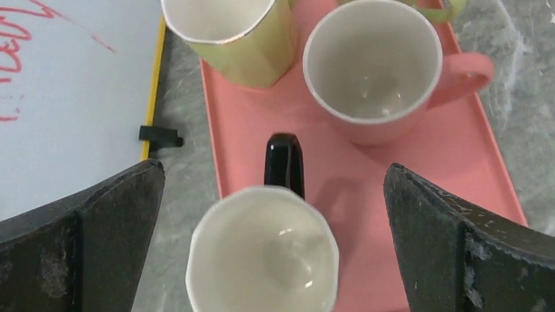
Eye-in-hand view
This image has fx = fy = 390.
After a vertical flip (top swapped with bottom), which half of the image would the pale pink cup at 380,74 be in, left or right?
right
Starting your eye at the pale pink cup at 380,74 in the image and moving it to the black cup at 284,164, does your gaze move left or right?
left
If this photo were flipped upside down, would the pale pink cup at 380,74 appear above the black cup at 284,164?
no
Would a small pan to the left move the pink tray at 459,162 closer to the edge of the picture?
yes
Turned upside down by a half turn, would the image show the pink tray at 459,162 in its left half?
yes
